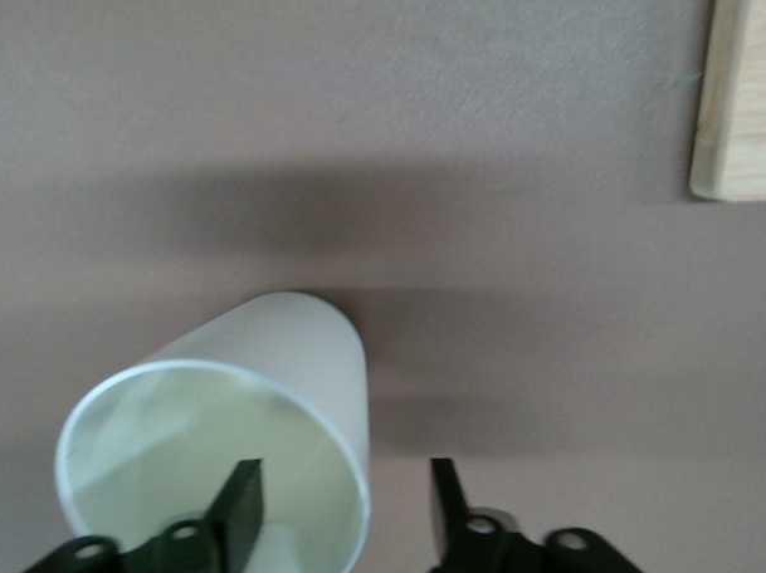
Laterally, the cup at pixel (166, 430) lies away from the gripper tips by 5.8 cm left.
From the viewpoint of this photo, the cup at pixel (166, 430) is 15.7 cm away.
In the gripper frame, the vertical correction needed to align with the cup at pixel (166, 430) is 1.9 cm up.
